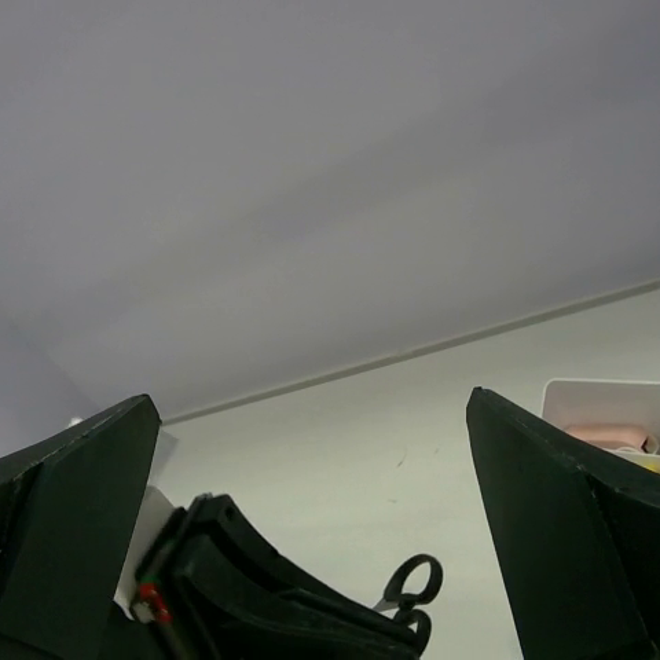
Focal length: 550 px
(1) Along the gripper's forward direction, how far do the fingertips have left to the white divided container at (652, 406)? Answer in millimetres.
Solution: 129 millimetres
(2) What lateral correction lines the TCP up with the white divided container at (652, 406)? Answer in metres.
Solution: 0.240 metres to the right
